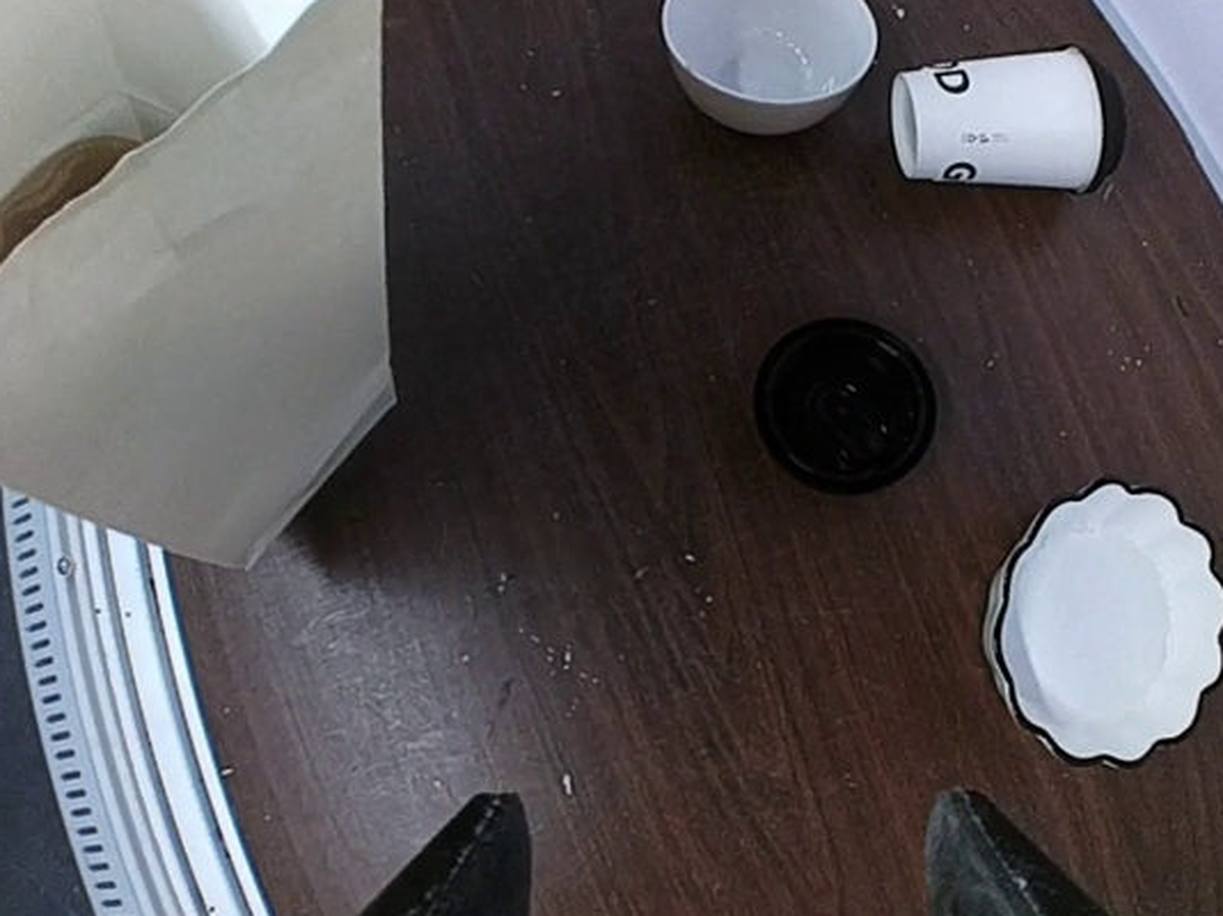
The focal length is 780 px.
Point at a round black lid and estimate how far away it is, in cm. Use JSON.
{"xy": [843, 390], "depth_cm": 38.4}
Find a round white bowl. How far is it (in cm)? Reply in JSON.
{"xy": [766, 30], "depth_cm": 42.3}
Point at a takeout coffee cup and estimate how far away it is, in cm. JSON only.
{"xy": [1031, 120], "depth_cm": 36.2}
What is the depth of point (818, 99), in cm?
36.9
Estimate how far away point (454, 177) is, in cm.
41.3
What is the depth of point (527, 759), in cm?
33.9
